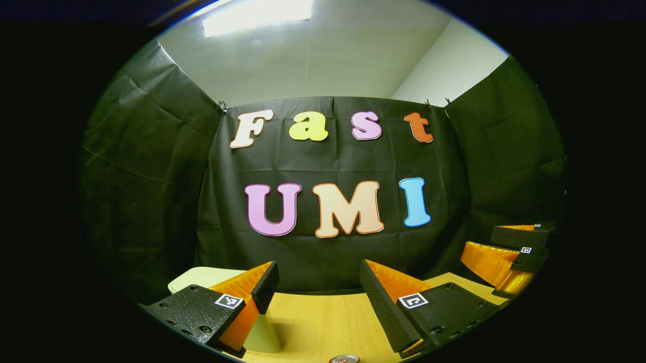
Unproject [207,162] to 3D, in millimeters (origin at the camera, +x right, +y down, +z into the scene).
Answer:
(-718, -133, 827)

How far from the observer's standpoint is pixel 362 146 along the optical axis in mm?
852

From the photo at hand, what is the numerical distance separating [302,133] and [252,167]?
0.345 metres

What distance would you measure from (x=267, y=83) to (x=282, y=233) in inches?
83.66

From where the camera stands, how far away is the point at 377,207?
74.8 cm

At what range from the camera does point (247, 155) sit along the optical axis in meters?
0.844

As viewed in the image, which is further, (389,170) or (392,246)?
(389,170)

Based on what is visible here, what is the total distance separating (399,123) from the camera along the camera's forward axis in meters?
0.863

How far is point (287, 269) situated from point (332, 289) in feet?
0.863

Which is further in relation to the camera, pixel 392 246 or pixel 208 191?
pixel 208 191

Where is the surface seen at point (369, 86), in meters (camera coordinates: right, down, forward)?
(0.618, -1.437, 1.769)

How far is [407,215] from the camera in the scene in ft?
2.362

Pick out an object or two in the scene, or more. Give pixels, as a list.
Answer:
- can [345,361]
- wall [145,175]
- table [321,325]
- bin [197,278]

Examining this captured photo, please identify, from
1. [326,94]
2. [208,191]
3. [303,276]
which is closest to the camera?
[303,276]

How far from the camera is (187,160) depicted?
25.58 inches

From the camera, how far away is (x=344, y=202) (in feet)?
2.509

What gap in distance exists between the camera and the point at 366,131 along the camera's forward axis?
34.16 inches

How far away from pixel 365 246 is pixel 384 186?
34.8 cm
